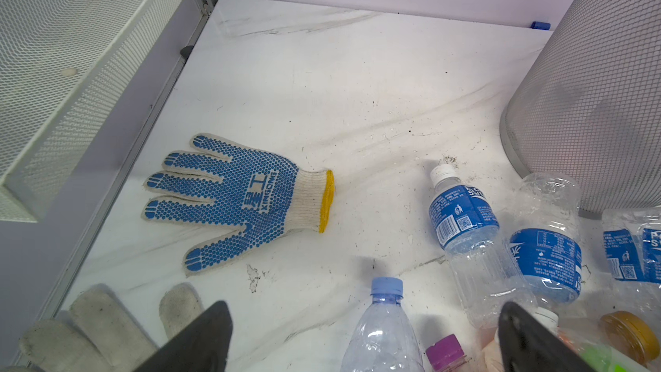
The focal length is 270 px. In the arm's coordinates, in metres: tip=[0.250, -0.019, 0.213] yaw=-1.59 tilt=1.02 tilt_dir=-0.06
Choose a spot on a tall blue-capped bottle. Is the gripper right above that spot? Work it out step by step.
Tall blue-capped bottle: at (380, 346)
Going straight down, the gripper lands at: (350, 334)
Error right in the image ≈ 0.025 m
Error up in the image ≈ -0.010 m
Image right, in the arm's axes = (cos(yaw), sin(yaw)) = (cos(-1.59), sin(-1.59)) = (-0.019, -1.000)
Image up, in the arm's axes = (-sin(yaw), cos(yaw)) = (1.000, -0.019)
Move = error right × image right + error up × image up = 0.025 × (-0.019, -1.000) + (-0.010) × (1.000, -0.019) = (-0.010, -0.025) m
Target = tip + move = (0.250, -0.019) + (-0.010, -0.025) = (0.240, -0.044) m
Length of the move = √((-0.010)² + (-0.025)²) = 0.027 m
Lined up (within 0.02 m)? 0.027 ≥ 0.02, so no
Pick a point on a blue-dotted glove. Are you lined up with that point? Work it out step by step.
Blue-dotted glove: at (238, 196)
Going straight down, the gripper lands at: (350, 334)
Error right in the image ≈ -0.139 m
Error up in the image ≈ 0.133 m
Image right, in the arm's axes = (cos(yaw), sin(yaw)) = (cos(-1.59), sin(-1.59)) = (-0.019, -1.000)
Image up, in the arm's axes = (-sin(yaw), cos(yaw)) = (1.000, -0.019)
Move = error right × image right + error up × image up = -0.139 × (-0.019, -1.000) + 0.133 × (1.000, -0.019) = (0.136, 0.136) m
Target = tip + move = (0.250, -0.019) + (0.136, 0.136) = (0.386, 0.117) m
Length of the move = √(0.136² + 0.136²) = 0.192 m
Lined up (within 0.02 m)? 0.192 ≥ 0.02, so no
